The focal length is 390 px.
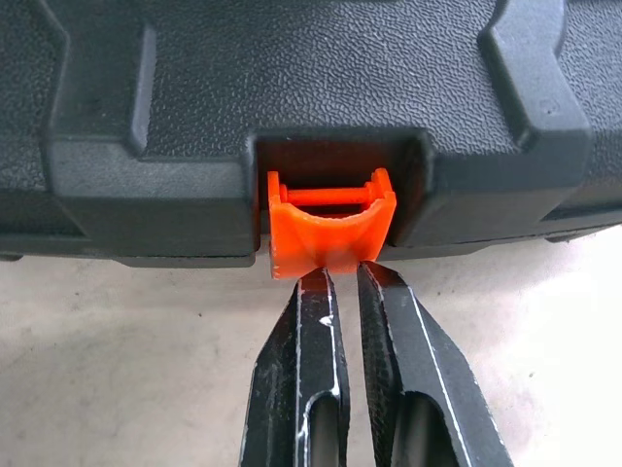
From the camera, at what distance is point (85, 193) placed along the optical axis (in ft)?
0.243

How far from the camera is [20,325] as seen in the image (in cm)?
12.1

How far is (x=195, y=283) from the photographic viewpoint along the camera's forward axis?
13.3cm

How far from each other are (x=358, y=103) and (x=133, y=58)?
4.6cm

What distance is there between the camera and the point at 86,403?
4.54 inches

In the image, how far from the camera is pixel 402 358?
0.206ft

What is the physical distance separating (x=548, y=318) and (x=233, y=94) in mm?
132

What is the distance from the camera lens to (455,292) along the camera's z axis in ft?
0.450

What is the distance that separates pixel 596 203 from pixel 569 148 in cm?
3.0

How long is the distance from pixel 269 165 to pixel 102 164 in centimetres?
3.3

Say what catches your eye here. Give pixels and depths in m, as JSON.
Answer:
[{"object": "small orange plastic latch", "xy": [330, 233], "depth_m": 0.082}]

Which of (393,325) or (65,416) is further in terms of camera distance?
(65,416)

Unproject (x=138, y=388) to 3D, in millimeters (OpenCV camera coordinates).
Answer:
(-52, 48, 119)

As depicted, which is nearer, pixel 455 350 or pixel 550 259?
pixel 455 350

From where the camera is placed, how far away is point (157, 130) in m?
0.074

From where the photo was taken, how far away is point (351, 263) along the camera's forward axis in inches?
3.71

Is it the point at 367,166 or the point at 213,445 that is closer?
the point at 367,166

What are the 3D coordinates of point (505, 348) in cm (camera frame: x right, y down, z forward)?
(6.9, 4.0, 13.1)
